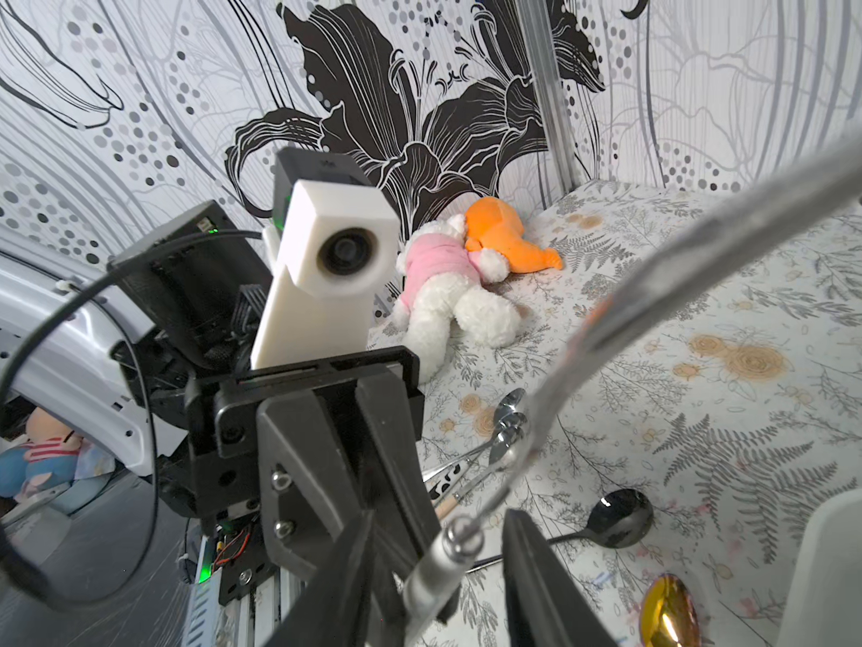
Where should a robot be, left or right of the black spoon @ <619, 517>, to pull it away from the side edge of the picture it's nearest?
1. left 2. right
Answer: 1. left
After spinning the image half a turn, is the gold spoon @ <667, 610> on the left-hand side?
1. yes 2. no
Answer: 1. yes
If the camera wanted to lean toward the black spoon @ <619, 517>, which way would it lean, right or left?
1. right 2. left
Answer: 1. right
